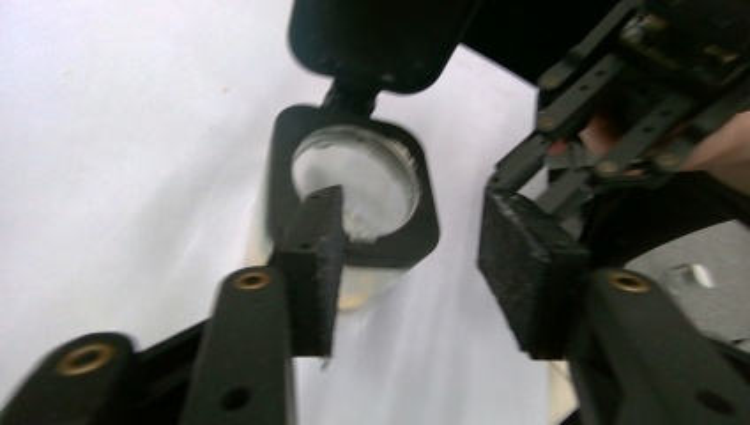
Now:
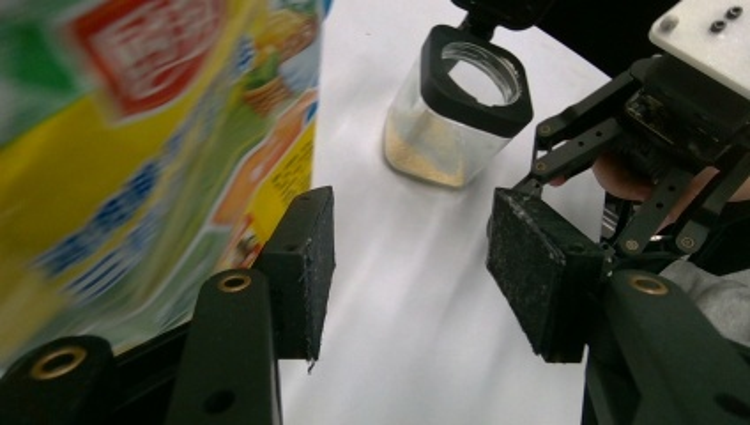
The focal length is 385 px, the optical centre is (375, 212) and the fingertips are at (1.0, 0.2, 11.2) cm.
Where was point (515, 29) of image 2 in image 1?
[406, 93]
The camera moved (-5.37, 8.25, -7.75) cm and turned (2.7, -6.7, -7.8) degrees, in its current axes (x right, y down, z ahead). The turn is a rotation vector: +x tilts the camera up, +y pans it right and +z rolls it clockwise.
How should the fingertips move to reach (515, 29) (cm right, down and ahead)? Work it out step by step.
Match in image 1: (406, 93)
Lens distortion: small
Corrected for the turn = (406, 93) rotated by (-2.7, 6.7, 7.8) degrees = (466, 119)
Parallax in y = 119 - 29 = 90 px
Pixels from centre = 119 - 212 = -93 px
Depth = (focal length × move down - pixels from centre × move ahead) / parallax = (385 × 8.25 - (-93) × (-7.75)) / 90 = (3176.25 - 720.75) / 90 = 2455.5 / 90 = 27.3 cm
Right of the camera = (x - centre x) × depth / focal length = (515 - 375) × 27.3 / 385 = 9.9 cm
Down from the camera = (y - centre y) × depth / focal length = (29 - 212) × 27.3 / 385 = -13.0 cm
From the fingertips = (right, down, depth) - fingertips = (9.9, -13.0, 27.3) - (1.0, 0.2, 11.2) = (8.9, -13.2, 16.1) cm
If I closed now, would that point be between the fingertips? no
